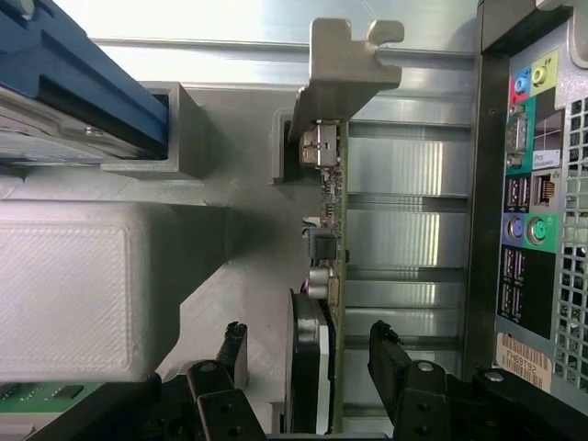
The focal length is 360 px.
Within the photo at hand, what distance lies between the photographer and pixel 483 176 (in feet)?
0.604

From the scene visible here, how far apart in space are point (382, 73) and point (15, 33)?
7.1cm

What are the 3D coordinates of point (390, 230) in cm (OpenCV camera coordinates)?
(5.4, 0.3, 20.2)

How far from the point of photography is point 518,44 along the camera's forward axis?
169 millimetres

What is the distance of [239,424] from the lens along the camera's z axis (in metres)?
0.076

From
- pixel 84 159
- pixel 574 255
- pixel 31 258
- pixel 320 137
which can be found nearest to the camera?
pixel 31 258

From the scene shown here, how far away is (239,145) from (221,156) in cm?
1.1

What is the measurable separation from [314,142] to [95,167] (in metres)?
0.131

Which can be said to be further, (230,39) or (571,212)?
(230,39)

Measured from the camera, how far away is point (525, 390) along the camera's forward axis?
0.293ft

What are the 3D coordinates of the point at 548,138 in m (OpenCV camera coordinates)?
(0.110, -0.037, 0.154)

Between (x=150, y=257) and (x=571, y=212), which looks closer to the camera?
(x=150, y=257)

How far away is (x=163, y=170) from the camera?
15.4 cm

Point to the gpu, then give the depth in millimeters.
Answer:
(334, 221), 124 millimeters

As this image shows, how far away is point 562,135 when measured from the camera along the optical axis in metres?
0.147

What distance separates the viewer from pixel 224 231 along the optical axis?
7.41 inches

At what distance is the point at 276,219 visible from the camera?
19.5 centimetres

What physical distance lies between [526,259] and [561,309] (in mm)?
28
